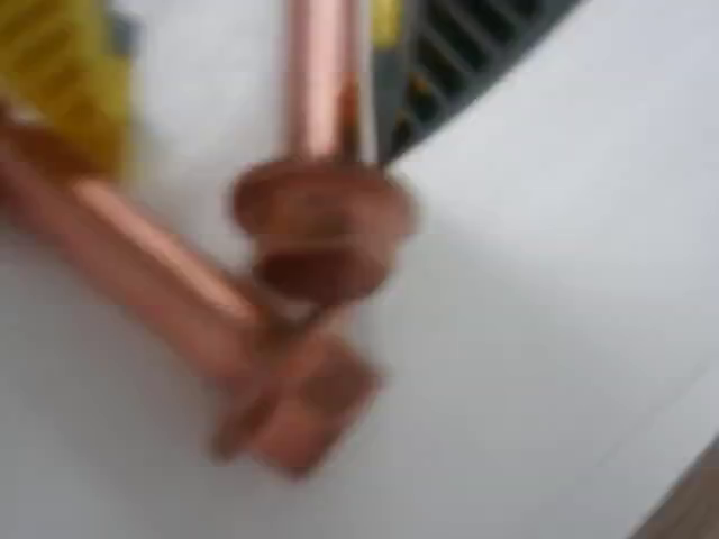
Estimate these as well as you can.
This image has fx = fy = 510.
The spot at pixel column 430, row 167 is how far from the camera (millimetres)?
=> It's about 118 millimetres away.
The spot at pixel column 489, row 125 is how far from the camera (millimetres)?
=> It's about 113 millimetres away.
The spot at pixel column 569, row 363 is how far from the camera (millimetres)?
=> It's about 123 millimetres away.
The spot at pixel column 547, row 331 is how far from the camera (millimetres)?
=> It's about 123 millimetres away.
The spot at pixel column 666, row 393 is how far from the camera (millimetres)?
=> It's about 119 millimetres away.
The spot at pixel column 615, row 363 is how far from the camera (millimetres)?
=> It's about 120 millimetres away.
